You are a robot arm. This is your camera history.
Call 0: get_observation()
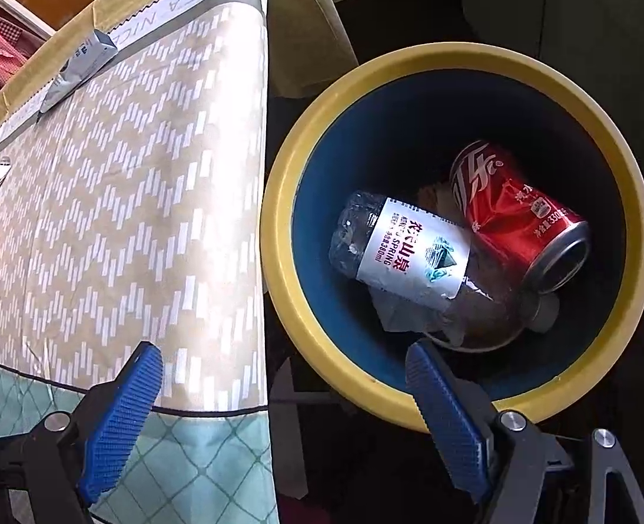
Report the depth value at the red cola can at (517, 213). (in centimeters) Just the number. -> 20
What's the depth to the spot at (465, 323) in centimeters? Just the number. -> 28
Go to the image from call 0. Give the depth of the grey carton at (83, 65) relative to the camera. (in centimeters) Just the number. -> 25
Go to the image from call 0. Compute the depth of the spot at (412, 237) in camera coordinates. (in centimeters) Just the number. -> 23
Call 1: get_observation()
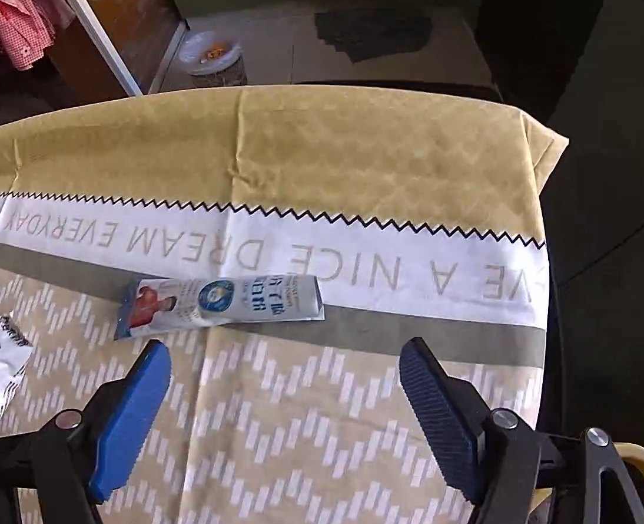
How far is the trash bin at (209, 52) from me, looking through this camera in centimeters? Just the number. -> 113
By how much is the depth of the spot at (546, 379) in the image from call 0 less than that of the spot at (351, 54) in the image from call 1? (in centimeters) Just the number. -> 111
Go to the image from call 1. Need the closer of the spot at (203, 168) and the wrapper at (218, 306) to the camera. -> wrapper at (218, 306)
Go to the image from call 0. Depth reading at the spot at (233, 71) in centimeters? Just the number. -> 20
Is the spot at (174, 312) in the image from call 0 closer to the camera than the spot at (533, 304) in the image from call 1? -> Yes
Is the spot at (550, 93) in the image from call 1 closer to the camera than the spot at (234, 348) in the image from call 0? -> No
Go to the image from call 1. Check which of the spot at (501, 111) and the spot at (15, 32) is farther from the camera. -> spot at (15, 32)
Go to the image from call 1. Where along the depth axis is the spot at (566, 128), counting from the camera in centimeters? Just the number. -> 70
